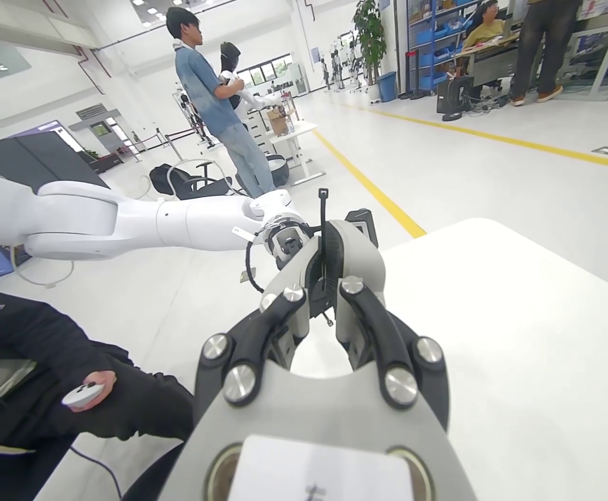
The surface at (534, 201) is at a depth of 143 centimetres.
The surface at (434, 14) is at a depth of 346 centimetres.
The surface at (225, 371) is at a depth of 7 centimetres.
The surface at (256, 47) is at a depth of 547 centimetres.
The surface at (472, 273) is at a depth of 44 centimetres.
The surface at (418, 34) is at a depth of 381 centimetres.
